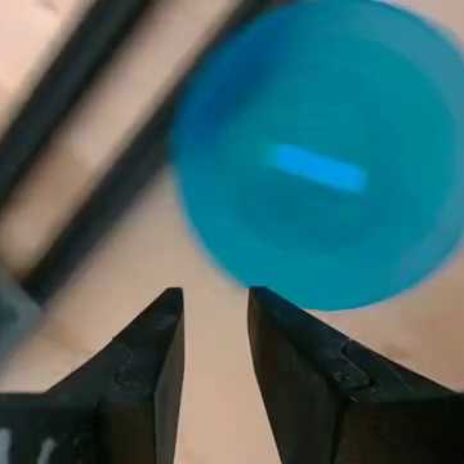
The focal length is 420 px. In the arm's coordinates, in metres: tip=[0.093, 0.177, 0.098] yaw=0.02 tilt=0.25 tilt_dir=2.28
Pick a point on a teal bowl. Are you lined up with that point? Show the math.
Teal bowl: pixel (337, 154)
Spot straight below the gripper: (231, 242)
Gap right in the picture ≈ 0.048 m
Gap up in the picture ≈ 0.043 m
Picture right, in the arm's axes = (cos(yaw), sin(yaw)) = (cos(0.02), sin(0.02)) = (1.000, 0.020)
Picture up, in the arm's axes = (-sin(yaw), cos(yaw)) = (-0.020, 1.000)
Move = gap right * picture right + gap up * picture up = 0.048 * (1.000, 0.020) + 0.043 * (-0.020, 1.000) = (0.047, 0.044) m
New position = tip + move = (0.093, 0.177) + (0.047, 0.044) = (0.140, 0.221) m
Distance to move = sqrt(0.047^2 + 0.044^2) = 0.064 m
Lined up (within 0.02 m)? 0.064 >= 0.02, so no
